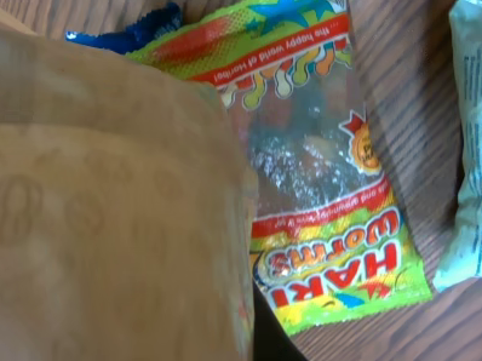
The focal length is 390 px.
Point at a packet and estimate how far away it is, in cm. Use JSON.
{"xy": [336, 259], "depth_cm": 18.5}
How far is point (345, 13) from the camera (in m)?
0.17
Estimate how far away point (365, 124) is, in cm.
18.0
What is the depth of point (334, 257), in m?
0.18
